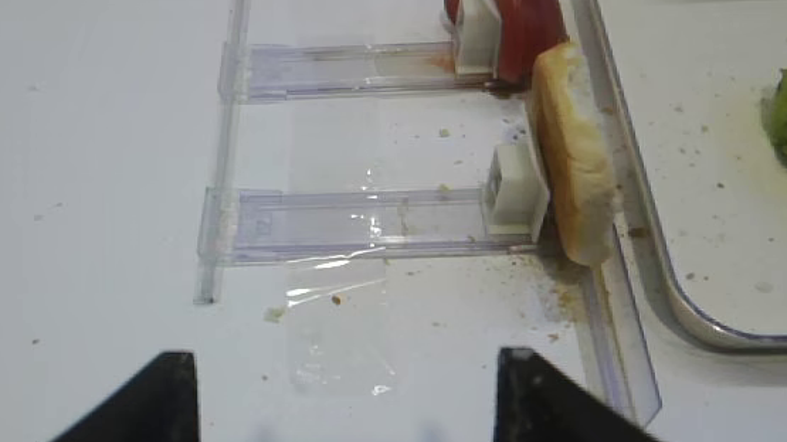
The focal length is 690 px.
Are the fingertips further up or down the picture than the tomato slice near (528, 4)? The fingertips are further down in the picture.
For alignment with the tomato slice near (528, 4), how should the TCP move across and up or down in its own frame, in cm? The gripper should go 8.9 cm to the right and 5.2 cm up.
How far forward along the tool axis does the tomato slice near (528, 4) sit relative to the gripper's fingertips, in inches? 9.6 in along the approach axis.
